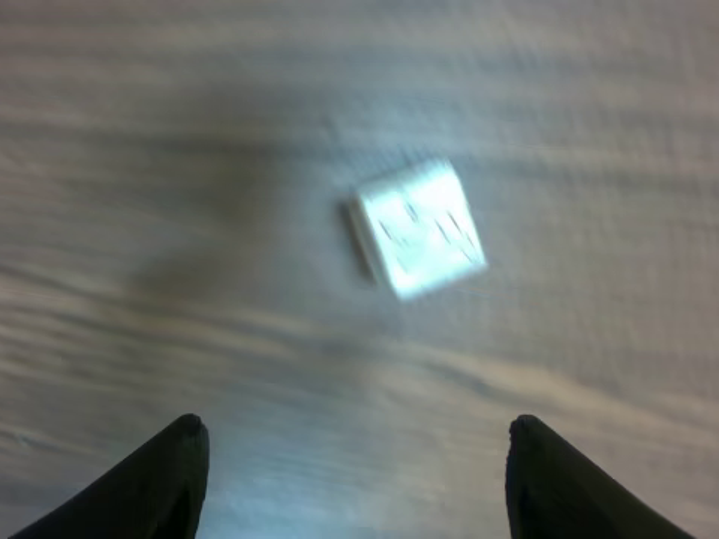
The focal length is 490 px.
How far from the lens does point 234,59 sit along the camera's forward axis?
154 mm

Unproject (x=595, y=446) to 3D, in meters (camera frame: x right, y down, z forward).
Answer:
(0.093, 0.070, 0.192)

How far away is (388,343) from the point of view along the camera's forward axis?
174 mm

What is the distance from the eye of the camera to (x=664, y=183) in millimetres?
183

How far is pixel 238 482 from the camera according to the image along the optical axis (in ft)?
0.56

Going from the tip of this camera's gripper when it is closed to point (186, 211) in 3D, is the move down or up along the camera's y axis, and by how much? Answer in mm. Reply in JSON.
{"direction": "up", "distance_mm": 53}

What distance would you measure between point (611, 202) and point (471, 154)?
0.06m

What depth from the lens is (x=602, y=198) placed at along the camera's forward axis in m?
0.18

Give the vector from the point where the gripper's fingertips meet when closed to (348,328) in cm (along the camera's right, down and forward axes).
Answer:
(-0.1, -1.3, 7.6)

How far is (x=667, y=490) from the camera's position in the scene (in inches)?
7.87

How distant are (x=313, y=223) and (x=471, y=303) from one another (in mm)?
63

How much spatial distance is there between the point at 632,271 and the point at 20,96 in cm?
21.8

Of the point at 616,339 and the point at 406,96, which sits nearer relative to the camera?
the point at 406,96

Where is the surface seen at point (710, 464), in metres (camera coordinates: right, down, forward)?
(0.145, 0.081, 0.202)

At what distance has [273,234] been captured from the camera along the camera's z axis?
0.535ft

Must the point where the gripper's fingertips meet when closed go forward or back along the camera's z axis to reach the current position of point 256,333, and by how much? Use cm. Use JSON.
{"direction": "forward", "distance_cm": 7.1}

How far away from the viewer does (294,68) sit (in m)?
0.16

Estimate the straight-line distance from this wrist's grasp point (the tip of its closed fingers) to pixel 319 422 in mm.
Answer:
82

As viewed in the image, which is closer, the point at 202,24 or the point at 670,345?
the point at 202,24

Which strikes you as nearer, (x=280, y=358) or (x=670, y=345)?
(x=280, y=358)

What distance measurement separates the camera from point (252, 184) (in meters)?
0.16

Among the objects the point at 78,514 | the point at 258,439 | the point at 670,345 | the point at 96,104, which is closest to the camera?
the point at 78,514

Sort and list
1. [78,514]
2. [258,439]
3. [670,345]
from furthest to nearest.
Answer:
[670,345] → [258,439] → [78,514]

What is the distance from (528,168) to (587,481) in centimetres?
12.7

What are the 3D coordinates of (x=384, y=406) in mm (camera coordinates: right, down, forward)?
(9, 50, 176)

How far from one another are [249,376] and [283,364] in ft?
0.04

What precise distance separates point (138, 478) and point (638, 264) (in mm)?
183
